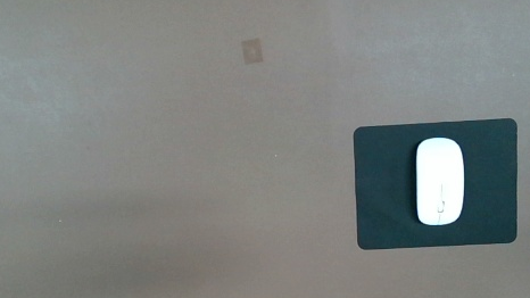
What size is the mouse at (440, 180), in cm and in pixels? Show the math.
Actual size ≈ 11.1 cm
Edge pixels: (440, 138), (440, 224)
Size in pixels = 224 - 138 = 86 px
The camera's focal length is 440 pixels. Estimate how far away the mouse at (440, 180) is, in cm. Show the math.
Depth = focal length × actual size / size in pixels = 440 × 11.1 / 86 = 56.8 cm
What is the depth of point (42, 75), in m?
0.58
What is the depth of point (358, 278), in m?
0.59
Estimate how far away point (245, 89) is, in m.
0.57
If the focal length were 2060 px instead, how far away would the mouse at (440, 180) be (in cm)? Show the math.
Depth = focal length × actual size / size in pixels = 2060 × 11.1 / 86 = 265.9 cm
